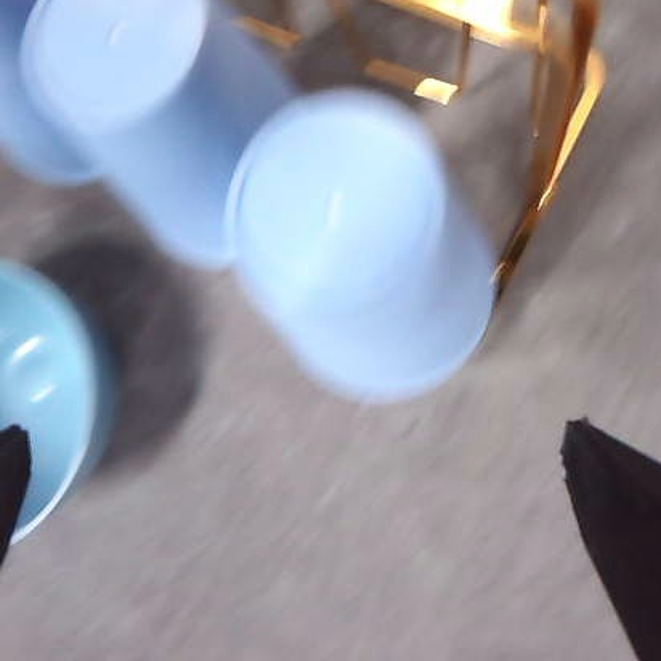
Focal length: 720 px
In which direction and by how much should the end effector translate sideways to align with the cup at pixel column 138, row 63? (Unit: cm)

4.5 centimeters to the left

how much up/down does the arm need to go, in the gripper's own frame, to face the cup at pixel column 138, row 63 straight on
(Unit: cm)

5.4 centimeters up

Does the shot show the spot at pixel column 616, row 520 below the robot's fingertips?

yes

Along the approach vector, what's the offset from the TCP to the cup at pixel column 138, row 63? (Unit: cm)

10.7 centimeters

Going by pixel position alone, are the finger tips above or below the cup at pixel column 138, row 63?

below

